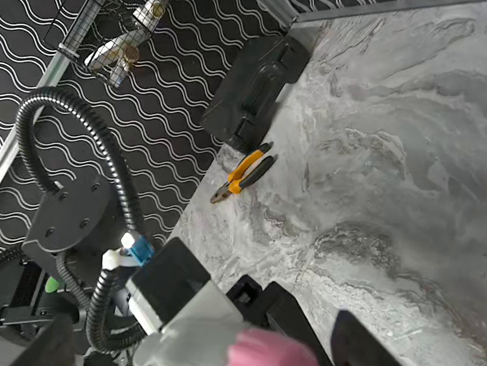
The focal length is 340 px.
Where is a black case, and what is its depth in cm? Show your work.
Position in the image: (271, 61)
Endpoints: (224, 142), (286, 36)
Size in pixels = √((286 - 224)² + (142 - 36)²) = 123 px
Actual size ≈ 23.3 cm
Depth = focal length · actual size / size in pixels = 340 · 23.3 / 123 = 64.4 cm
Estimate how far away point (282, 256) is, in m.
0.504
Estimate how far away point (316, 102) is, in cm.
60.5
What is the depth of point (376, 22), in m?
0.577
